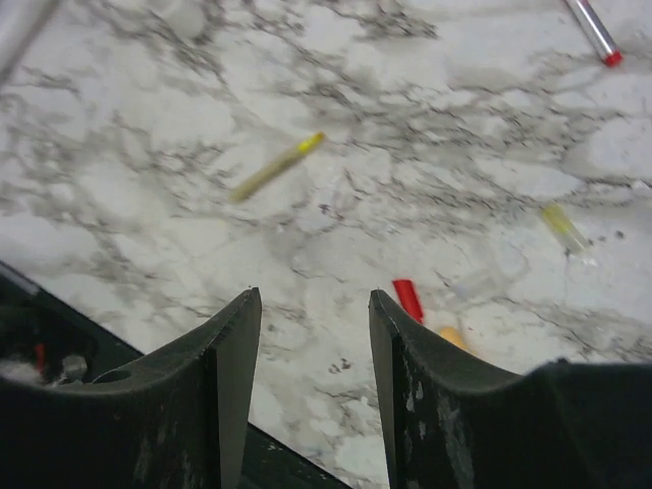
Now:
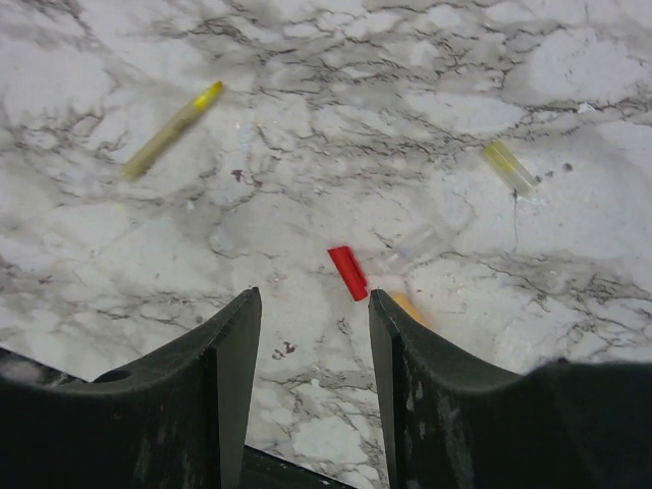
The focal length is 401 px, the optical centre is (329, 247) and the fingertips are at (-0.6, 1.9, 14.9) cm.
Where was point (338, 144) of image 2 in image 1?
[413, 192]
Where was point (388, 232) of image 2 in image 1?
[448, 273]
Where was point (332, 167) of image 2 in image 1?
[405, 211]
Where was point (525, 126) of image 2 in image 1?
[581, 195]
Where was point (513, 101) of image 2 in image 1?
[572, 172]
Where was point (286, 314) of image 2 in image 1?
[347, 333]
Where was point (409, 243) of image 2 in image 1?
[466, 285]
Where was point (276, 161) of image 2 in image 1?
[358, 201]
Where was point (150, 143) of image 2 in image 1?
[256, 174]
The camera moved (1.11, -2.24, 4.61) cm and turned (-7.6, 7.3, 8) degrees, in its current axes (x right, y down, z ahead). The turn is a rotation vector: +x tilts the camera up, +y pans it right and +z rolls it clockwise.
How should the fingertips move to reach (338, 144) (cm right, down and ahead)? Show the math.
Match in image 1: (413, 192)
Lens distortion: small, but the shift is too small to rely on once the turn is undone
Estimated depth ≈ 27.9 cm
Right of the camera = (x - centre x) * depth / focal length = (338 - 329) * 27.9 / 401 = 0.6 cm
Down from the camera = (y - centre y) * depth / focal length = (144 - 247) * 27.9 / 401 = -7.2 cm
From the fingertips = (right, down, depth) - fingertips = (0.6, -7.2, 27.9) - (-0.6, 1.9, 14.9) = (1.2, -9.1, 13.0) cm
Between the fingers? no
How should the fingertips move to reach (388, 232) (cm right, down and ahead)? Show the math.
Match in image 1: (448, 273)
Lens distortion: small
With the camera's turn undone = (448, 273) rotated by (7.6, -7.3, -8) degrees = (393, 207)
Parallax in y = 207 - 232 = -25 px
Pixels from centre = 207 - 247 = -40 px
Depth = (focal length * move down - pixels from centre * move ahead) / parallax = (401 * (-2.24) - (-40) * 4.61) / (-25) = (-898.24 - (-184.4)) / (-25) = -713.84 / (-25) = 28.6 cm
Right of the camera = (x - centre x) * depth / focal length = (388 - 329) * 28.6 / 401 = 4.2 cm
Down from the camera = (y - centre y) * depth / focal length = (232 - 247) * 28.6 / 401 = -1.1 cm
From the fingertips = (right, down, depth) - fingertips = (4.2, -1.1, 28.6) - (-0.6, 1.9, 14.9) = (4.8, -3.0, 13.7) cm
Between the fingers? no
